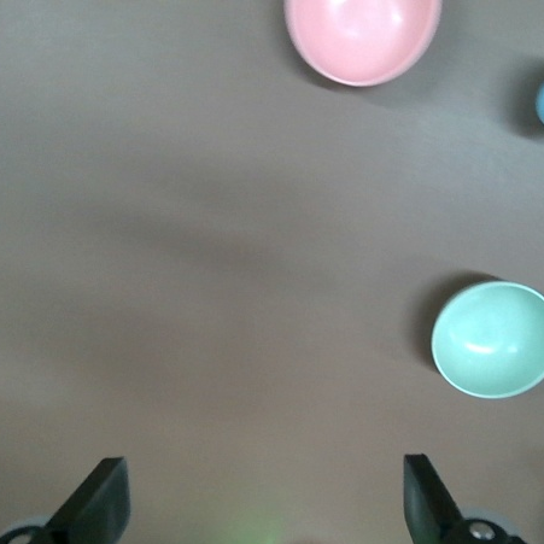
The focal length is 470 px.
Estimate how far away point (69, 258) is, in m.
0.578
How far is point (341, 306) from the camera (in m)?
0.561
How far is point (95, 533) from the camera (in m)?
0.123
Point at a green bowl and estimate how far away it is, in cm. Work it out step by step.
Location: (497, 334)
Edge pixels: (496, 281), (496, 397)
Span in the image = 397 - 281 = 116 px
Actual span ≈ 13.1 cm
Distance from the camera = focal length * actual span / span in the image = 470 * 13.1 / 116 = 53.1 cm
